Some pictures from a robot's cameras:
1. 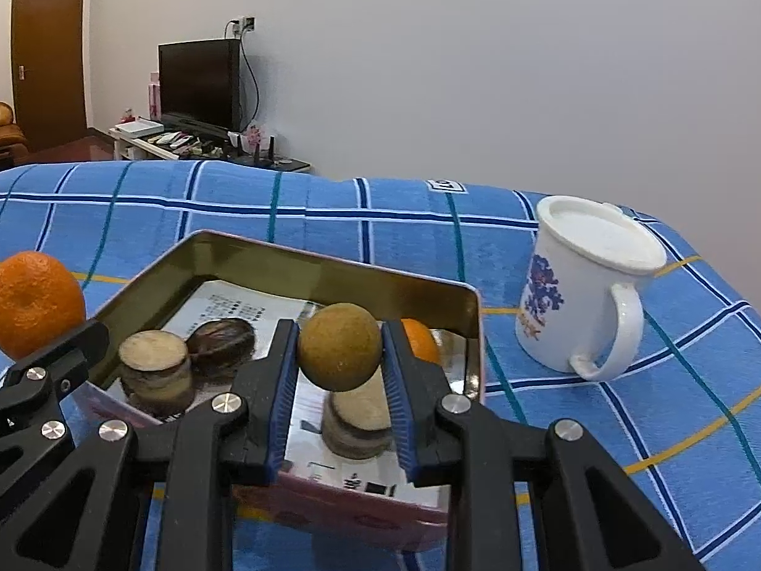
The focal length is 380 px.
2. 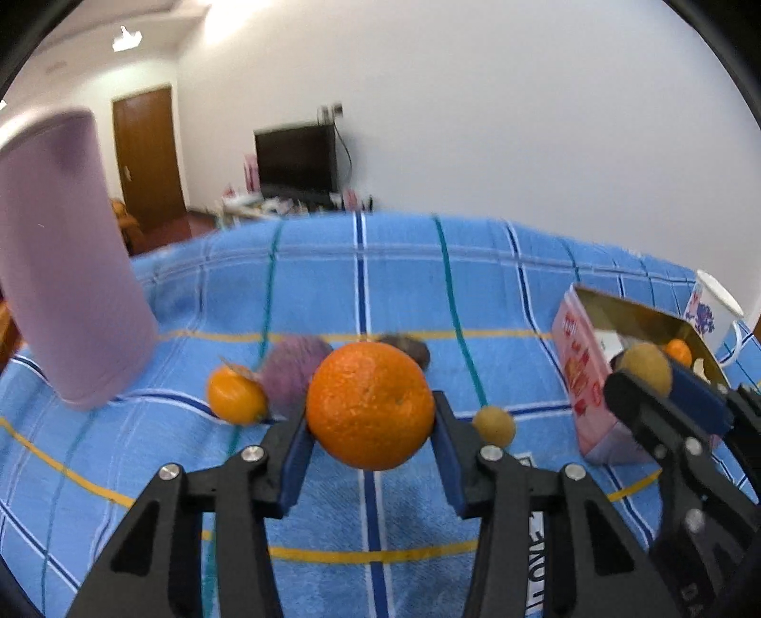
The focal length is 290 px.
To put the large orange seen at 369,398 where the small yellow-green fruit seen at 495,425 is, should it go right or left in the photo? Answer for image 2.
right
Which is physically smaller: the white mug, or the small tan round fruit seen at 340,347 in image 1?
the small tan round fruit
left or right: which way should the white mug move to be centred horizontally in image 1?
left
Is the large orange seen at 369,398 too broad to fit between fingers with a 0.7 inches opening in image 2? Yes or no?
yes
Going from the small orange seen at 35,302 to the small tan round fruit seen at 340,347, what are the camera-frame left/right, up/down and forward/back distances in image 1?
right: 4.5 inches, then down: 0.3 inches, then back: 0.1 inches
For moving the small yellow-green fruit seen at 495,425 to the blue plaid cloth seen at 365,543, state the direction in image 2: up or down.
down
